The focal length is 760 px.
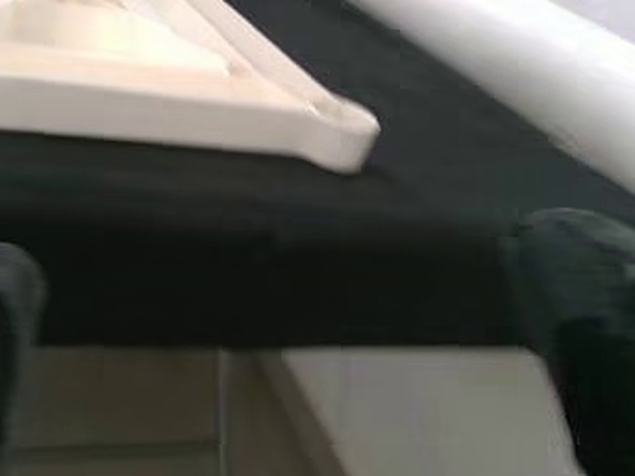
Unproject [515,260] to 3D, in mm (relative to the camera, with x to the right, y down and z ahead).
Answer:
(26, 3, 102)

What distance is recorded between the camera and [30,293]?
0.298 ft

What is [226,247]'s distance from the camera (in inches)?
17.42

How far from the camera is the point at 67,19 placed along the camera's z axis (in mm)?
592

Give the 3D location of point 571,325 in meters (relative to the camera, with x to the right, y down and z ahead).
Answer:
(0.027, 0.009, 0.084)

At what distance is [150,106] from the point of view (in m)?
0.466

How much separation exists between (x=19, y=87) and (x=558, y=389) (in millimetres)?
397

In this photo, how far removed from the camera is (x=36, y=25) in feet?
1.886

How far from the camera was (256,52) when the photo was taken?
64.9 centimetres

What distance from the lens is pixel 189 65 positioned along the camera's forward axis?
592 millimetres

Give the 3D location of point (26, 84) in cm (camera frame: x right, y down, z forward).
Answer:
(-16.8, -8.9, 41.9)

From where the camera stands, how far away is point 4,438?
78 mm

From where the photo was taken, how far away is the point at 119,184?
0.417m

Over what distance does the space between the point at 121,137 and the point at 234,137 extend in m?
0.079

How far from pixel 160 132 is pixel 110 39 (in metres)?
0.171
